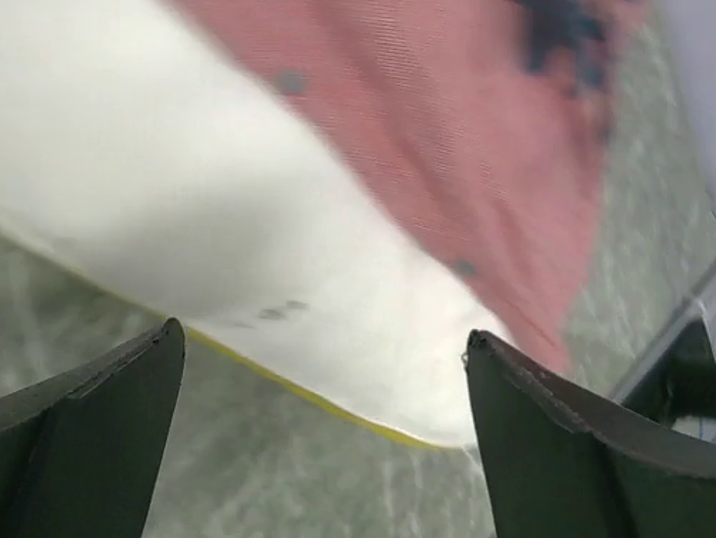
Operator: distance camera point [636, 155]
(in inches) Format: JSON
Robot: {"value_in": 23.9}
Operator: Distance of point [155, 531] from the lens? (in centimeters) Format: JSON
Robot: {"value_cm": 28.9}
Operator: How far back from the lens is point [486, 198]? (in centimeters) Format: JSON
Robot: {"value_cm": 32.0}
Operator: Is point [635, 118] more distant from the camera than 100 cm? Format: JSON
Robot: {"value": false}
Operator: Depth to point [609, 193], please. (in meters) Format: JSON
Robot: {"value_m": 0.569}
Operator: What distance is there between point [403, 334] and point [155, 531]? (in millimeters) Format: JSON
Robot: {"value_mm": 167}
